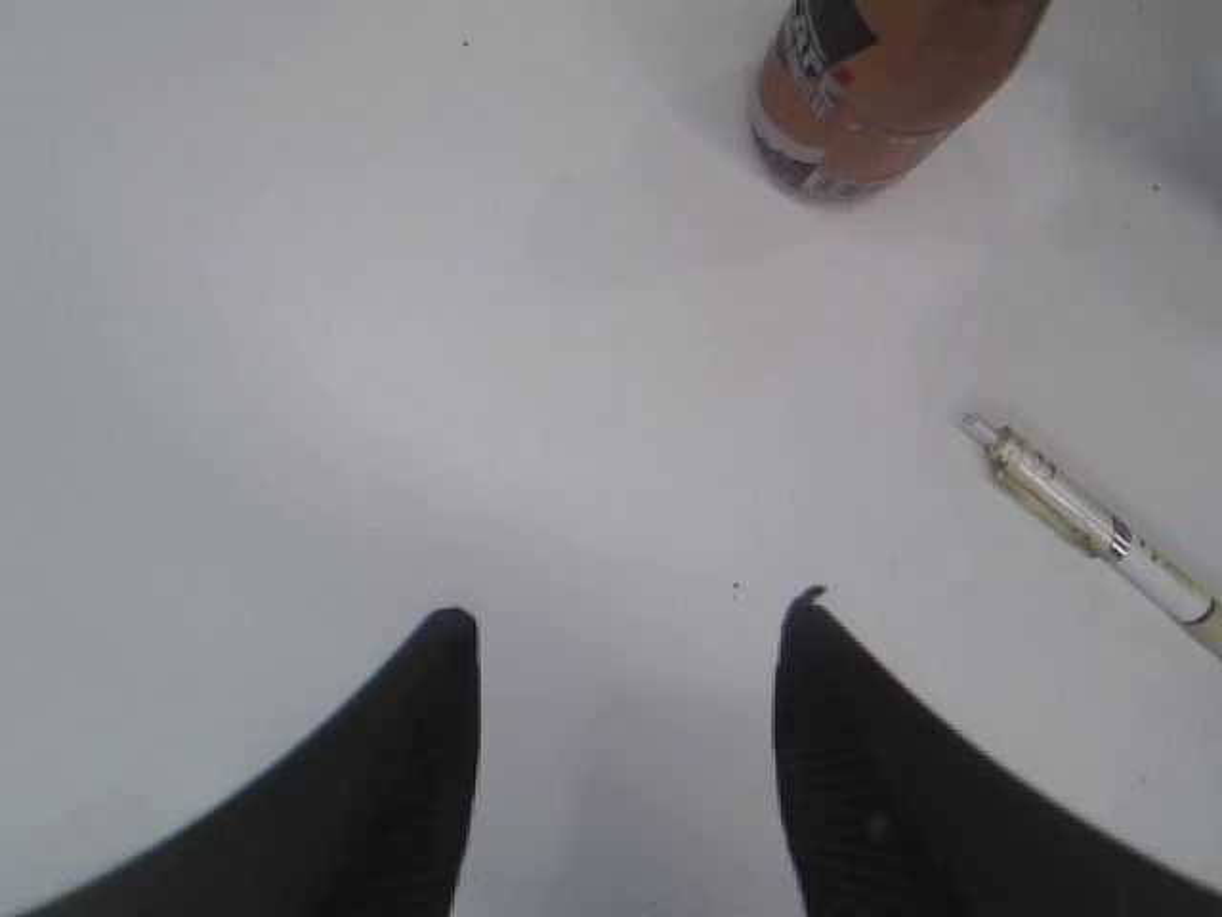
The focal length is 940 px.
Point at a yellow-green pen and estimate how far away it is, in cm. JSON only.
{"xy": [1093, 533], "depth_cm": 29.4}
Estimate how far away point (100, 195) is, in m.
0.28
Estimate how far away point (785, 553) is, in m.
0.29
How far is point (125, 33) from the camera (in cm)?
28.8
